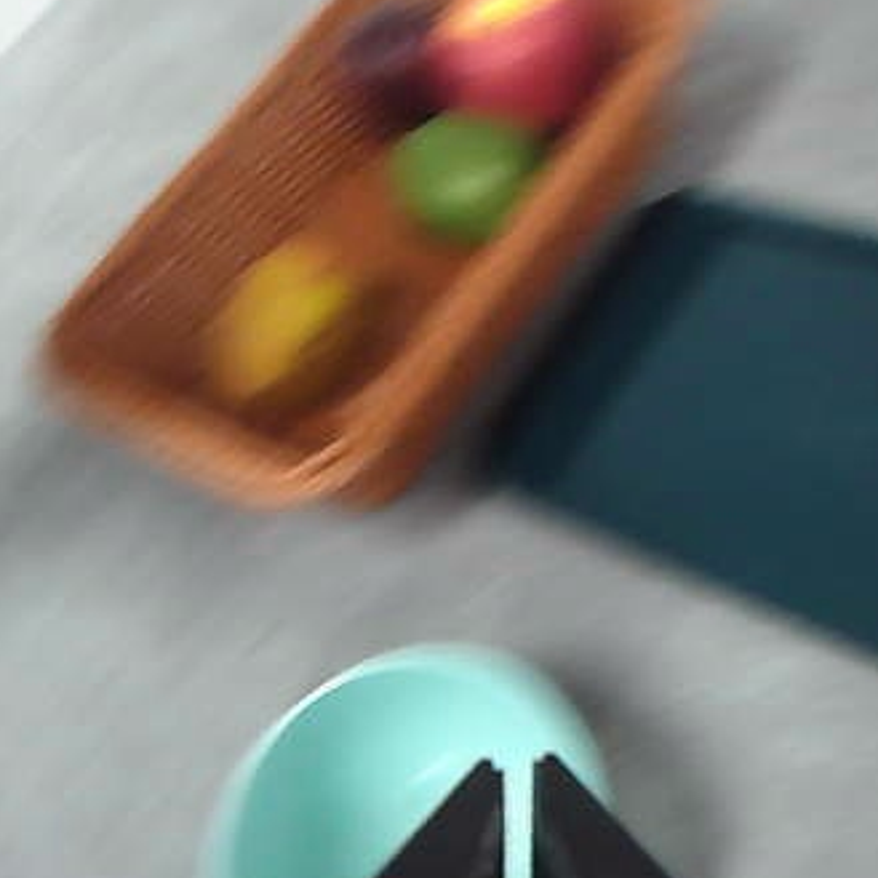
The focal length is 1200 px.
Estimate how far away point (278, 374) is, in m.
0.490
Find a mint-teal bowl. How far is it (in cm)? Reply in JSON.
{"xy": [364, 759], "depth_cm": 39.9}
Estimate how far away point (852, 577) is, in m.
0.396
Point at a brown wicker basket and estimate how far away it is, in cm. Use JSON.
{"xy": [292, 164], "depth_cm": 57.1}
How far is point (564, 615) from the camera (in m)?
0.431
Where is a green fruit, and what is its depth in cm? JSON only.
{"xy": [465, 166], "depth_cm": 48.4}
